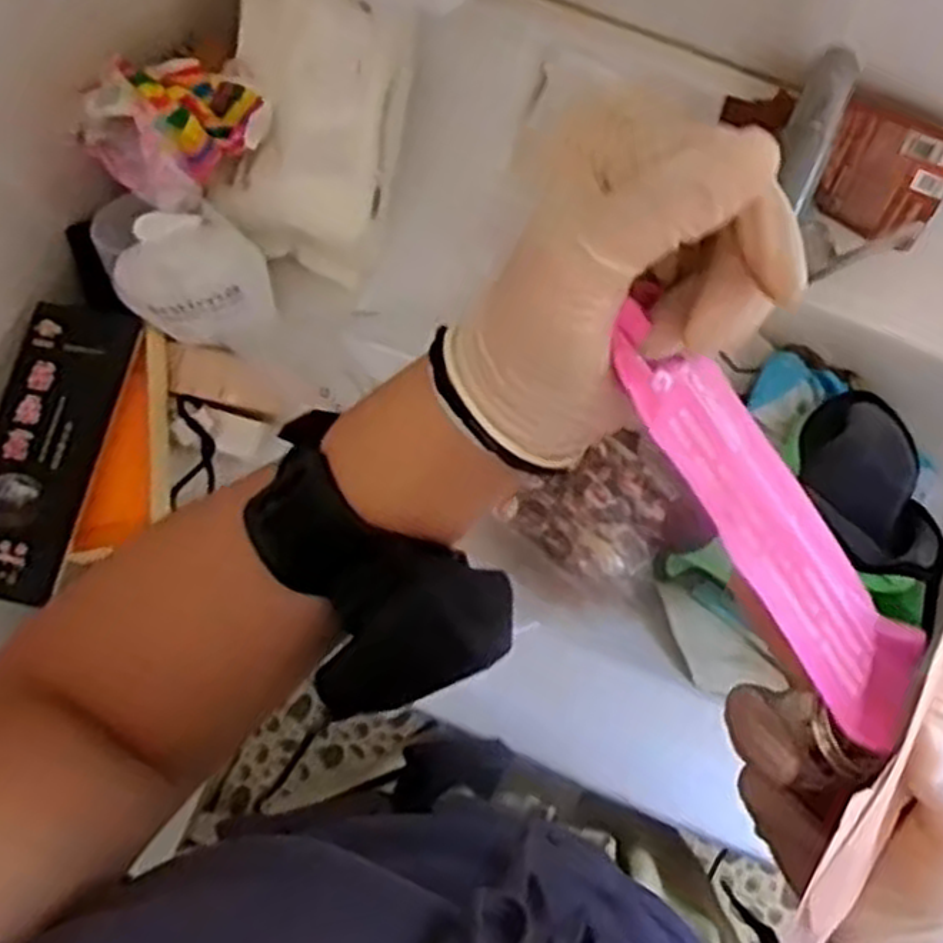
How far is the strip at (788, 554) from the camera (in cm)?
29.5
